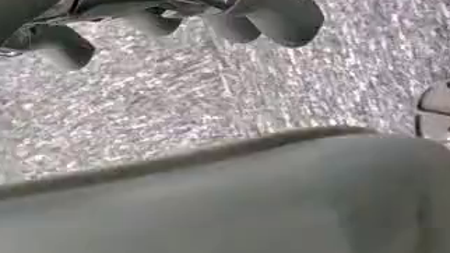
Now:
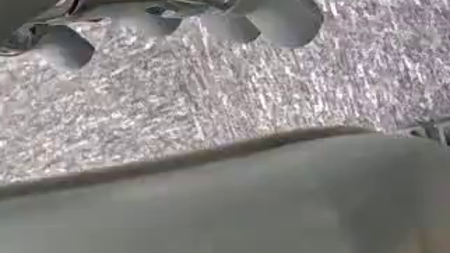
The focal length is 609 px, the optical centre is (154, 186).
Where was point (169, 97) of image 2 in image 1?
[196, 54]
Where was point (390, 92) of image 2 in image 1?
[426, 43]
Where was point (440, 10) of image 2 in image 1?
out of view
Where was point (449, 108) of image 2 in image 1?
out of view
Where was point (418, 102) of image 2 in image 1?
out of view
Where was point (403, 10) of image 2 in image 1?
out of view
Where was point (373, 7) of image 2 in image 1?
out of view
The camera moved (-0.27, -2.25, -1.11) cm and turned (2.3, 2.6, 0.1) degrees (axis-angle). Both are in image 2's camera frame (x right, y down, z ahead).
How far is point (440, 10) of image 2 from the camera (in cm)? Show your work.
Same point in image 1: out of view, so can't triangulate
Depth ≈ 60.1 cm
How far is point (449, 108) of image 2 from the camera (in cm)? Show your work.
Same point in image 1: out of view, so can't triangulate
Depth ≈ 62.0 cm
